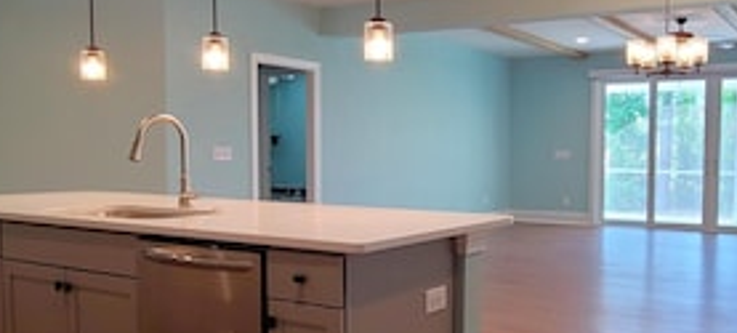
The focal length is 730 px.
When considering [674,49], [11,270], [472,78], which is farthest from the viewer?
[472,78]

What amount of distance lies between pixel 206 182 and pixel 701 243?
545 centimetres

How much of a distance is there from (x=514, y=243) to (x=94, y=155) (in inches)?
175

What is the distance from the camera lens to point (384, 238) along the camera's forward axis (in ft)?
6.70

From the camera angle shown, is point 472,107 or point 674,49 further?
point 472,107

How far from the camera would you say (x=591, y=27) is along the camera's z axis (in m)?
7.77

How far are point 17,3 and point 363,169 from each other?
3554 millimetres

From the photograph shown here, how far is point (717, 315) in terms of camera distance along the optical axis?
453 centimetres

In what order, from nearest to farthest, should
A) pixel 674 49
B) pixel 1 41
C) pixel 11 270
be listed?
pixel 11 270 → pixel 674 49 → pixel 1 41

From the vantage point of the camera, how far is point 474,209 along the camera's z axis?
33.6 ft

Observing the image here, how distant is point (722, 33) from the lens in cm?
774

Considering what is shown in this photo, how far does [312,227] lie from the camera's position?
7.55 ft

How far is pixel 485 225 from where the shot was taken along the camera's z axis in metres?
2.43

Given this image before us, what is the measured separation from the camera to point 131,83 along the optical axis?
19.3 ft

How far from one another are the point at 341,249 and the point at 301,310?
25cm

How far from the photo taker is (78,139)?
5.84m

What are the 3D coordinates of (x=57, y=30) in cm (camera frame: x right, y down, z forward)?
(-222, -98, 578)

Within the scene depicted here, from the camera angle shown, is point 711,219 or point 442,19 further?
point 711,219

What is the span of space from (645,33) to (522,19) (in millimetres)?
2592

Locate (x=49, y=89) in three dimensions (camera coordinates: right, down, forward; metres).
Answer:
(-2.29, -0.55, 5.79)

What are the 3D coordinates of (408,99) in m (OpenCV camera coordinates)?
(0.52, -0.78, 8.67)

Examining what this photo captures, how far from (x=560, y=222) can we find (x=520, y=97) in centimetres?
198

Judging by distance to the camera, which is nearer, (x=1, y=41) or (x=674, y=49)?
(x=674, y=49)
